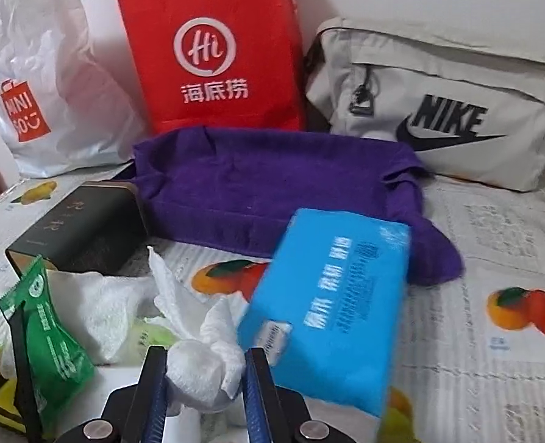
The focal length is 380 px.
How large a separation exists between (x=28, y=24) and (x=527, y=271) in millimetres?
652

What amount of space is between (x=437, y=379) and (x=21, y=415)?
271 millimetres

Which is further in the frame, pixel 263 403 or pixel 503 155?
pixel 503 155

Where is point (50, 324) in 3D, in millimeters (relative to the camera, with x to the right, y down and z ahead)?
(-135, 62, 195)

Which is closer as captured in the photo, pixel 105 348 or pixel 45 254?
pixel 105 348

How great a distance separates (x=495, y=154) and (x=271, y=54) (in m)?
0.307

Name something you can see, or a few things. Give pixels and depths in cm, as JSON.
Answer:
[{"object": "bunched white tissue", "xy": [199, 373], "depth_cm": 10.7}]

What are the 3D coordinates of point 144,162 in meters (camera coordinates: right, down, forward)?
(-0.160, -0.078, 0.454)

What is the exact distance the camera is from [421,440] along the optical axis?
181 millimetres

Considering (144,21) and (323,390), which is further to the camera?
(144,21)

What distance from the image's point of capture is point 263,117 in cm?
50.9

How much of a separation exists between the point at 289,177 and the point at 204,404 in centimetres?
35.9

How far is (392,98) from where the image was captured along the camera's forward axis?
0.420m

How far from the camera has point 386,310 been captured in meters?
0.195

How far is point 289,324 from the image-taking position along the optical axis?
0.625 ft

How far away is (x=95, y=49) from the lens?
1.929 ft

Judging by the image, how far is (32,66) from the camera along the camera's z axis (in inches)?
16.32

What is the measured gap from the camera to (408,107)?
41.3 centimetres
